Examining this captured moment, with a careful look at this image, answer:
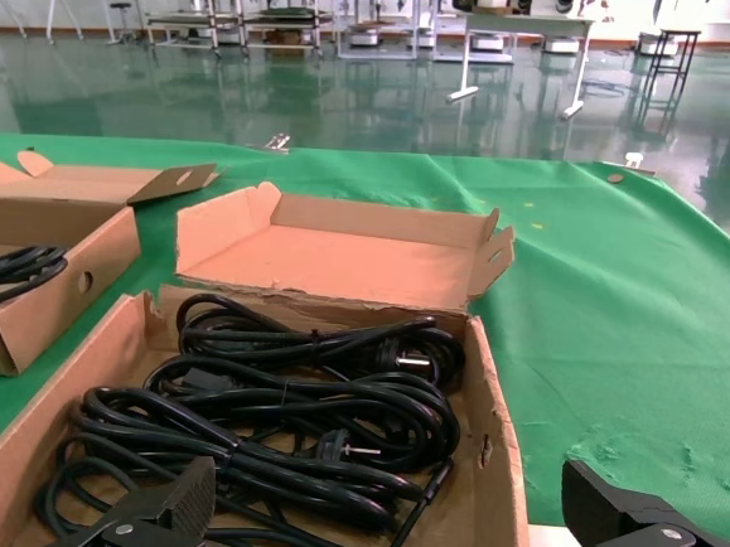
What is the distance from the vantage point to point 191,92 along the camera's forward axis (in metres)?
3.705

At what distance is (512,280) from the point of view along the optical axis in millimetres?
437

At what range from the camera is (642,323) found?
1.265 feet

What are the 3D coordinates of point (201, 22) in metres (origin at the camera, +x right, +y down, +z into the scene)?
(-1.554, -2.385, 4.653)

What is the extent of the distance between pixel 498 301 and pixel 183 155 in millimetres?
525

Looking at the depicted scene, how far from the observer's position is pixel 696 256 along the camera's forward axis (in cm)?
46.5

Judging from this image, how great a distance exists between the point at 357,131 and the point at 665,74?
2769mm

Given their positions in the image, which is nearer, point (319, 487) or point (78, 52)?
point (319, 487)

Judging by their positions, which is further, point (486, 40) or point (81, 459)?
point (486, 40)

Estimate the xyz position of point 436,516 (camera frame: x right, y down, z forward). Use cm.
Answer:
(3.8, 12.7, 25.8)

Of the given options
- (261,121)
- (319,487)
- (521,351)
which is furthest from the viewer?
(261,121)

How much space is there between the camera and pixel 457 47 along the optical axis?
4308 mm

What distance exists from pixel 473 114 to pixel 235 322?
3109mm

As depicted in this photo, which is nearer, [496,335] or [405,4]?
[496,335]

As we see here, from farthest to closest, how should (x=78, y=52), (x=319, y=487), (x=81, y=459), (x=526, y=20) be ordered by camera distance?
(x=78, y=52) → (x=526, y=20) → (x=81, y=459) → (x=319, y=487)

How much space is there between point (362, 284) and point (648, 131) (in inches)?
123.20

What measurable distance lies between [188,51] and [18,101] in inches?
69.28

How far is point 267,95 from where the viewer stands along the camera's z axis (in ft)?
11.925

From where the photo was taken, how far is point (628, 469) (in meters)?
0.277

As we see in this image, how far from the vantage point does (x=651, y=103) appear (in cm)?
330.7

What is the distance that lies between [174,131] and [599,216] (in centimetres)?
300.6

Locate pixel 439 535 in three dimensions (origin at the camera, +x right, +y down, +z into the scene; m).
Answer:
(0.038, 0.133, 0.249)

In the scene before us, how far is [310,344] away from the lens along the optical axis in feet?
1.057
